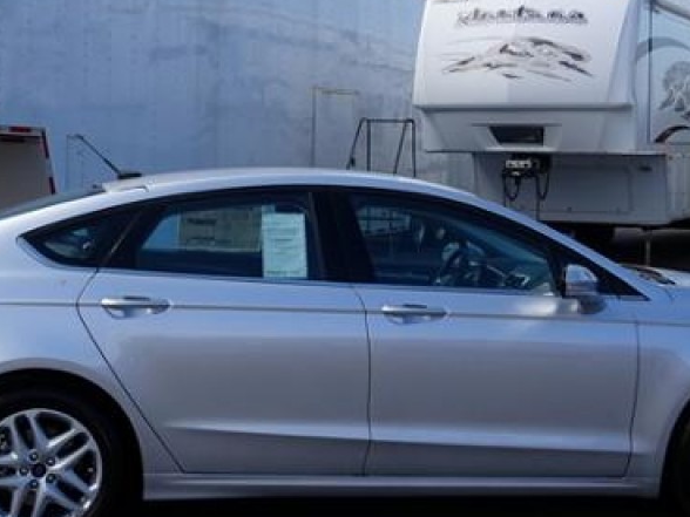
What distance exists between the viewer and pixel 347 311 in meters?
4.86

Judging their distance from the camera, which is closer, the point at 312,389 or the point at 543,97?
the point at 312,389

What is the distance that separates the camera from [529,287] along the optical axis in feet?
16.7

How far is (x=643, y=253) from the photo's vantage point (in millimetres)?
17502

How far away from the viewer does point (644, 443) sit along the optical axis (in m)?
5.02

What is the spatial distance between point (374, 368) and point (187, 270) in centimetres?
83

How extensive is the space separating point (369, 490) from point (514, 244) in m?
1.16

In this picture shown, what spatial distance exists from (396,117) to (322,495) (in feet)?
39.1

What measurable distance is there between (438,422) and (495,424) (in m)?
0.23

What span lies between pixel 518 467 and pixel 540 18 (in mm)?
8041

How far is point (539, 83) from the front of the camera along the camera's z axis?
12.2 metres

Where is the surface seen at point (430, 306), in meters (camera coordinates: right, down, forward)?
(0.33, 0.19, 4.91)

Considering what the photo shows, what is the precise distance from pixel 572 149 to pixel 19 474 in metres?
8.67

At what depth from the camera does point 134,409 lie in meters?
4.72

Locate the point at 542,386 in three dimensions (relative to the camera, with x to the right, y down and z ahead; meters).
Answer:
(0.78, 0.50, 4.94)

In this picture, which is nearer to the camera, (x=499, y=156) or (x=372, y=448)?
(x=372, y=448)

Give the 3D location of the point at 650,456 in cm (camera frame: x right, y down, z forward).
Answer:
(122, 79, 503)

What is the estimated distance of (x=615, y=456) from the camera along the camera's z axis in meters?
5.00

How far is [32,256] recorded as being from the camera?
4831mm

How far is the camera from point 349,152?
15445 millimetres

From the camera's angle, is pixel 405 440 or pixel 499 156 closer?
pixel 405 440
